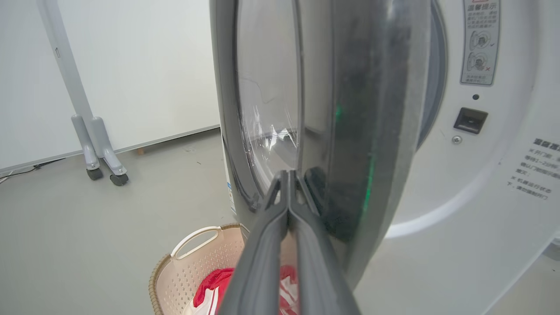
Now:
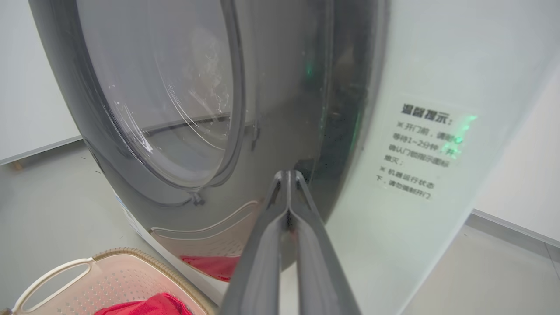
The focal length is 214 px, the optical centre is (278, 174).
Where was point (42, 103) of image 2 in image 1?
[168, 105]
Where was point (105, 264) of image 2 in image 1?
[227, 233]
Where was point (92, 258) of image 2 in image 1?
[220, 227]
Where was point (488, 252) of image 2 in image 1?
out of view
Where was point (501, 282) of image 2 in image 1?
out of view
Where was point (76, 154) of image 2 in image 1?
[181, 147]
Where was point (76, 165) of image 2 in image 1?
[182, 155]
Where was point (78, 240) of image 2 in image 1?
[190, 215]
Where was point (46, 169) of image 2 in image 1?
[161, 156]
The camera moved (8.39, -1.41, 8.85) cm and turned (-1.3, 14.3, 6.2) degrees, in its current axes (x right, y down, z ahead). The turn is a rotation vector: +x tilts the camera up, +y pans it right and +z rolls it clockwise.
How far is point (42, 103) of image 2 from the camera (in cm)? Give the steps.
Match in image 1: (168, 105)
Lens distortion: too large to triangulate
Depth by eye ≈ 73.0 cm
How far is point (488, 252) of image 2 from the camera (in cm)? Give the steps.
Match in image 1: out of view, so can't triangulate
Depth by eye ≈ 57.5 cm
